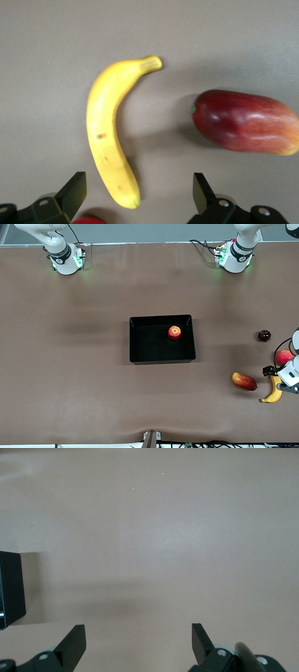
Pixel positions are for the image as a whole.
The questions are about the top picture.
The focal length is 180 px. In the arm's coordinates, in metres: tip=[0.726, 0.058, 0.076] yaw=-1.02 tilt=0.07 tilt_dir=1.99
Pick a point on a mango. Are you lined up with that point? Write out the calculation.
Mango: at (245, 121)
Spot straight below the gripper: (147, 155)
Offset right in the image ≈ 0.102 m
Offset up in the image ≈ 0.051 m
Image right, in the arm's axes = (cos(yaw), sin(yaw)) = (cos(-1.02), sin(-1.02)) = (0.523, -0.852)
Image up, in the arm's axes = (-sin(yaw), cos(yaw)) = (0.852, 0.523)
Move = offset right * image right + offset up * image up = 0.102 * (0.523, -0.852) + 0.051 * (0.852, 0.523) = (0.097, -0.060) m
New position = tip + move = (0.726, 0.058) + (0.097, -0.060) = (0.823, -0.002) m
Distance to move = sqrt(0.097^2 + (-0.060)^2) = 0.114 m
Lined up (within 0.02 m)? 0.114 >= 0.02, so no
